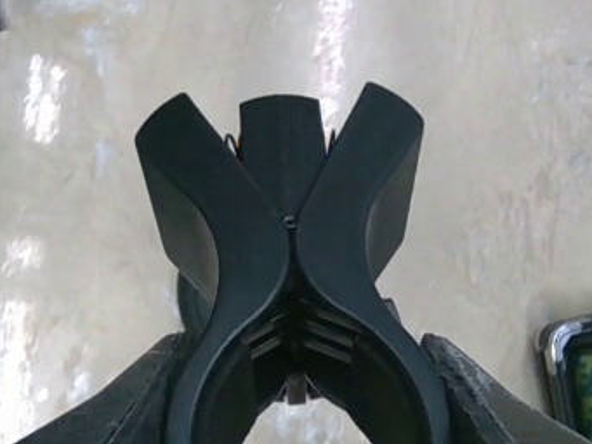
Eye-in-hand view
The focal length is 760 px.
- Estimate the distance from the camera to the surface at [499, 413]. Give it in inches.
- Roughly 3.8 inches.
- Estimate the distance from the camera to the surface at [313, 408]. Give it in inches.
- Roughly 17.4 inches.
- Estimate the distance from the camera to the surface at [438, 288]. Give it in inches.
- Roughly 17.8 inches.
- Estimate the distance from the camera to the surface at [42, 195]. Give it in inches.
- Roughly 17.2 inches.
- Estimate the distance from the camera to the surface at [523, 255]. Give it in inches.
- Roughly 18.1 inches.
